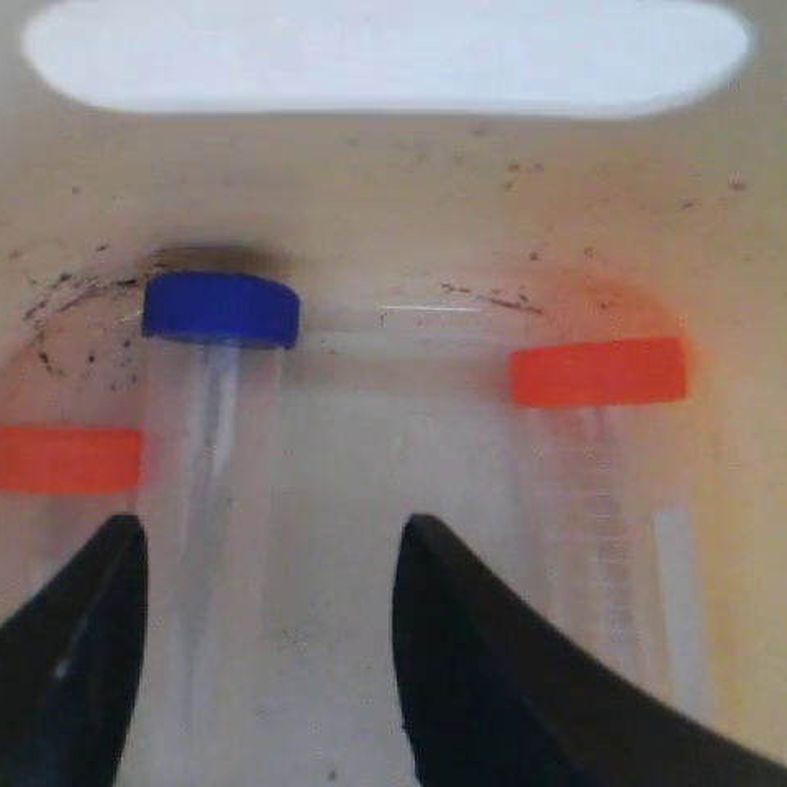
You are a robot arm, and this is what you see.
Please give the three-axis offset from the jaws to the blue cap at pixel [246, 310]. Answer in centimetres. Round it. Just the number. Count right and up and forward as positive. -1, 2, 6
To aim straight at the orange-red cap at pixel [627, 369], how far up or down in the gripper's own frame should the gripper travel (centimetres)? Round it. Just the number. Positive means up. 1
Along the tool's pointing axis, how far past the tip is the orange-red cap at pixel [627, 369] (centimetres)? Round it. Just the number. 6
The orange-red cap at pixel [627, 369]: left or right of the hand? right
